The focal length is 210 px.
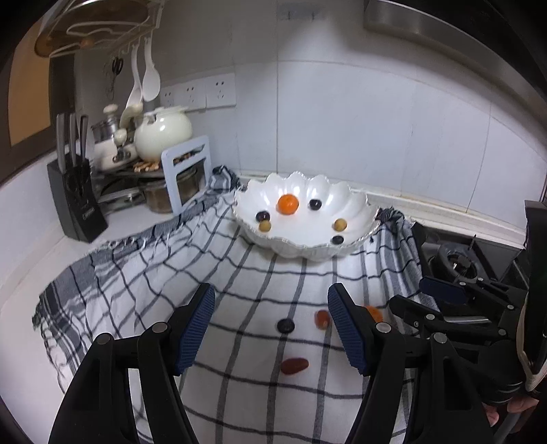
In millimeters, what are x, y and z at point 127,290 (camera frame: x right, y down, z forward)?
(-240, 99, 283)

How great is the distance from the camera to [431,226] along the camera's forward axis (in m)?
0.430

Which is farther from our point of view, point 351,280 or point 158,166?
point 158,166

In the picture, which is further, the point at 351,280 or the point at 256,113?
the point at 256,113

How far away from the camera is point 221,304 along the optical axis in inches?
10.98

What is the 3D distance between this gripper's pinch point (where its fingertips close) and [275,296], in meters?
0.173

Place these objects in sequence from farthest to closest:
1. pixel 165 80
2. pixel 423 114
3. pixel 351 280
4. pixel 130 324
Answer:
pixel 165 80
pixel 423 114
pixel 351 280
pixel 130 324

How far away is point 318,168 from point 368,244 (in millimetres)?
232

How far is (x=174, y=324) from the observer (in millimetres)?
79

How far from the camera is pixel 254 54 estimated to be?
369 mm

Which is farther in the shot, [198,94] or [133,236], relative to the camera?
[198,94]

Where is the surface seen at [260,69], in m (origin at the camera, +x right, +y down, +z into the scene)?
(-0.024, -0.387, 0.390)

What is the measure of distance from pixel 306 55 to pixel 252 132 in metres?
0.243

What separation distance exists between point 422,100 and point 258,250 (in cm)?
51.0

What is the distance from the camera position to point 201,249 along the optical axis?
37.4 centimetres

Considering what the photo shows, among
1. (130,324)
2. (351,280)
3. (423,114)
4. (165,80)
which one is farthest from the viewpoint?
(165,80)

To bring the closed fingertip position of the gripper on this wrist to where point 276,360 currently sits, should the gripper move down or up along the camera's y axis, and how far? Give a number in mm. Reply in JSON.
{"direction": "down", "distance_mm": 116}

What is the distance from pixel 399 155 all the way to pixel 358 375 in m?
0.476

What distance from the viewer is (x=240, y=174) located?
0.572 metres

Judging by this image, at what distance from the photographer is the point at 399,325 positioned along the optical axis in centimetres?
22.1

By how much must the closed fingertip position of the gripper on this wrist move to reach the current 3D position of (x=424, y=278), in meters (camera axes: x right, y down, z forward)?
(0.152, 0.012, 0.033)

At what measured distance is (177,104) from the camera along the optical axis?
0.477 m

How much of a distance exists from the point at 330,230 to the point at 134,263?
0.391 meters

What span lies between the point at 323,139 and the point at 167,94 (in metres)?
0.467

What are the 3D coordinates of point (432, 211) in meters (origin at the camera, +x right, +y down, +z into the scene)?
(0.443, -0.054, 0.450)

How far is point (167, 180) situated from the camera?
15.34 inches

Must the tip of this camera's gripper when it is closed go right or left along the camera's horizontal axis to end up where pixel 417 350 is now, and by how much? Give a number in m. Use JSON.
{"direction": "right", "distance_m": 0.061}
